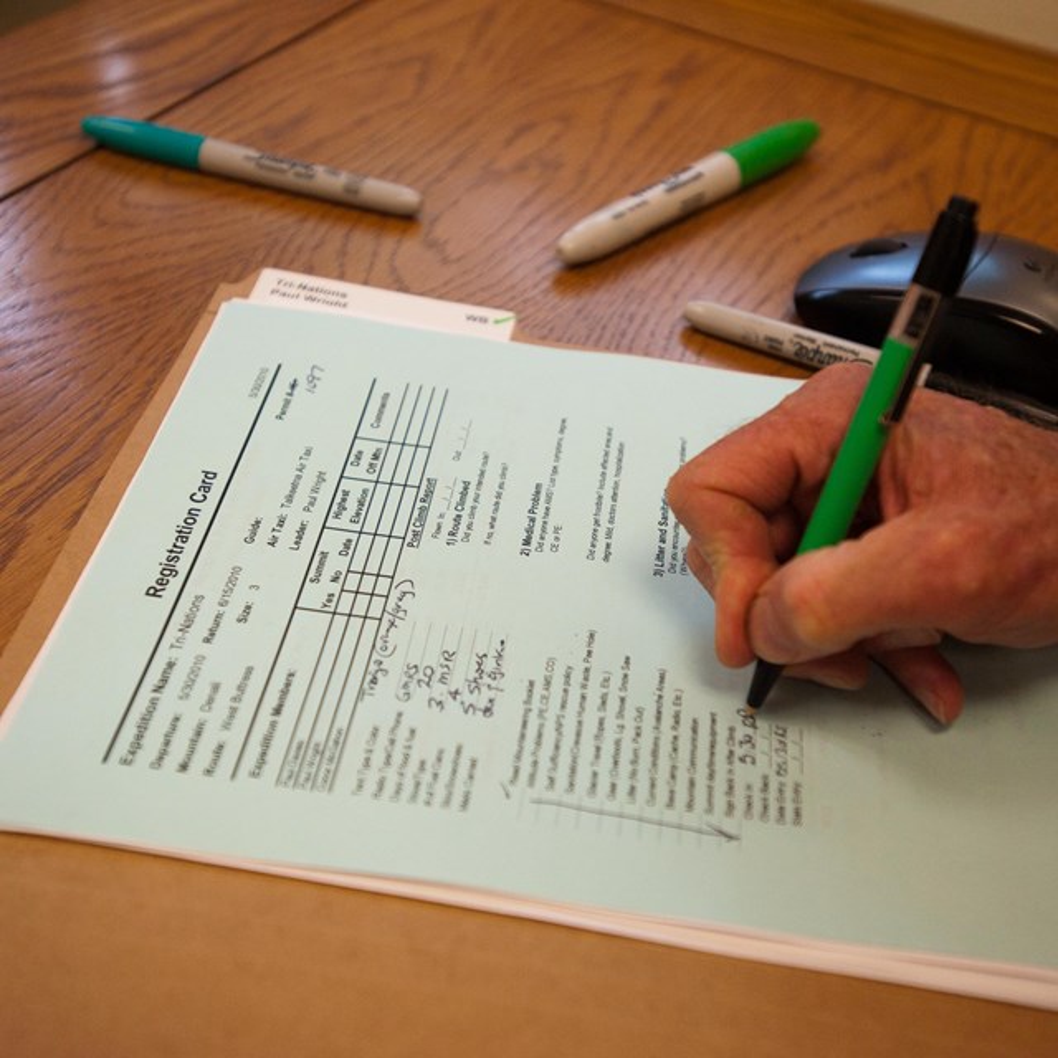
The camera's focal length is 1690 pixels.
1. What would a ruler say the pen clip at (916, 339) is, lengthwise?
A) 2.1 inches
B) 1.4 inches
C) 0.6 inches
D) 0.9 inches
B)
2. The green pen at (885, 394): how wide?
0.4 inches
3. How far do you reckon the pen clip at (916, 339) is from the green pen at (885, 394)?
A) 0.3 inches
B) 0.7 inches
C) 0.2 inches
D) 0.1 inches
B)
